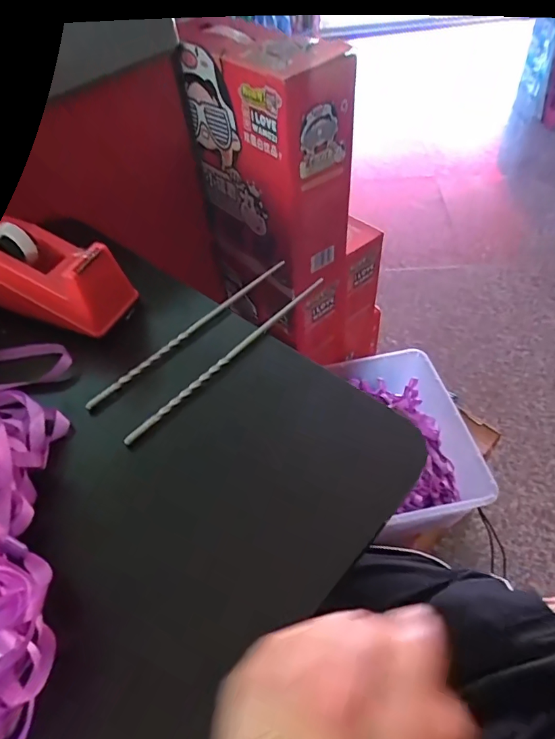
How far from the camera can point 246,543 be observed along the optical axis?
340 millimetres

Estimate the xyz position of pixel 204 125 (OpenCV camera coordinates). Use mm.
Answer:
(-100, -338, 633)

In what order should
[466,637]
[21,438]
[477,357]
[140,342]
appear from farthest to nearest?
[477,357]
[140,342]
[466,637]
[21,438]

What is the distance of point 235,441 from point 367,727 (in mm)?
230

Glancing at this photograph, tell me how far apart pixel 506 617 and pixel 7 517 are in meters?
0.370

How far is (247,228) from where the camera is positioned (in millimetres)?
674

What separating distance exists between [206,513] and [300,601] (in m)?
0.092

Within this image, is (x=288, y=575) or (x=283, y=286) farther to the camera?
(x=283, y=286)

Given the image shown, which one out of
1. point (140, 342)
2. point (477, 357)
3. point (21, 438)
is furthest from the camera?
point (477, 357)

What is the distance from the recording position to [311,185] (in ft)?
1.829

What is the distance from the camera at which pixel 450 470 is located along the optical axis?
744 mm

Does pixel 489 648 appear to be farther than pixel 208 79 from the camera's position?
No

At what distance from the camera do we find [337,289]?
0.772 metres

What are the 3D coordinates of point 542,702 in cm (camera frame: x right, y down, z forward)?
(18.0, 22.7, 31.2)

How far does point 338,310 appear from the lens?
82.3cm

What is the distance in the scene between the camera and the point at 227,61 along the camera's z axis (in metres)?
0.524

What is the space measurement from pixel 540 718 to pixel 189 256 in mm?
756

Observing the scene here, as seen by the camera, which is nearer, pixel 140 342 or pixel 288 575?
pixel 288 575

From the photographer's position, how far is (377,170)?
2086 millimetres

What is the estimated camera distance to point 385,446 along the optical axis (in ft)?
1.058

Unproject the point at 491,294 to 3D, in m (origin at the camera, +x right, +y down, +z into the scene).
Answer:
(0.759, -0.267, 1.630)

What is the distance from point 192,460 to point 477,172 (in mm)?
2330

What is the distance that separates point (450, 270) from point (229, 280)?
112.7cm
